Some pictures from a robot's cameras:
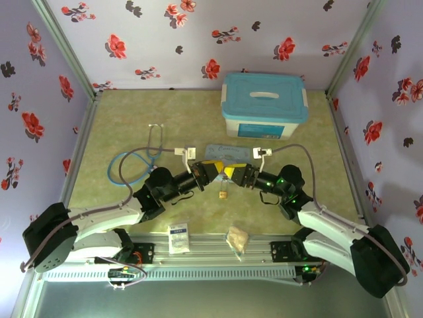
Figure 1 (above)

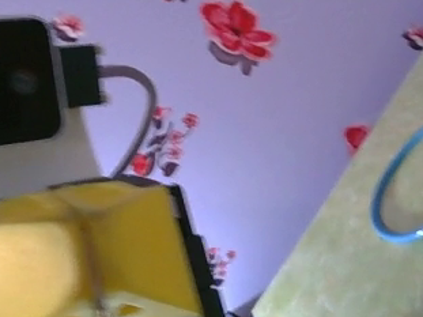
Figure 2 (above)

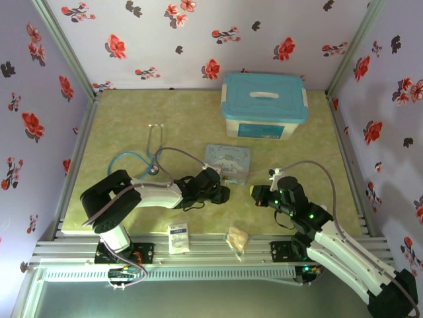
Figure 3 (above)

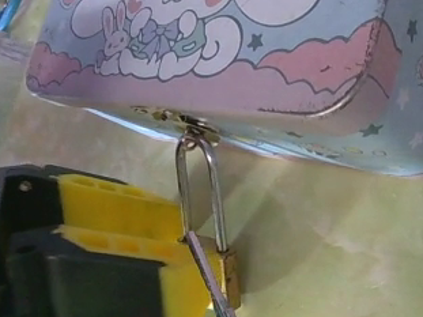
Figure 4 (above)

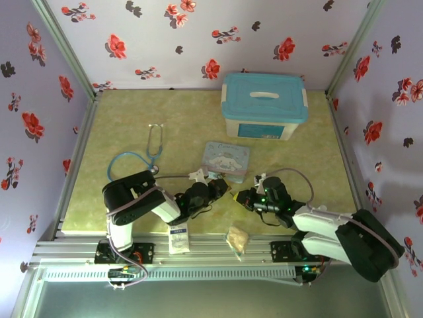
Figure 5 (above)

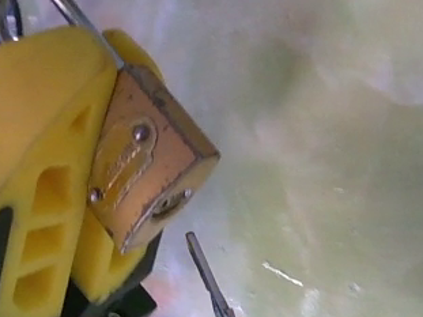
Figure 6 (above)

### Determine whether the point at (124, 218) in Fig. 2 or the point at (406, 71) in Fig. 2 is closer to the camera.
point at (124, 218) in Fig. 2

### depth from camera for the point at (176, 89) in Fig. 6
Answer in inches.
7.2

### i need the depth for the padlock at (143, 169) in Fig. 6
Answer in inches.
4.1

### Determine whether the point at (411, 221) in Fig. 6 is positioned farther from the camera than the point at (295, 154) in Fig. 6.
no

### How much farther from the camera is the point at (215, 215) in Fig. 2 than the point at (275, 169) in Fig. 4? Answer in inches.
21.2

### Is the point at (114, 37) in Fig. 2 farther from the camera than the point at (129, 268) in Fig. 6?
yes

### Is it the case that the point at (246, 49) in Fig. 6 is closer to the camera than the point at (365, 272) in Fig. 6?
no

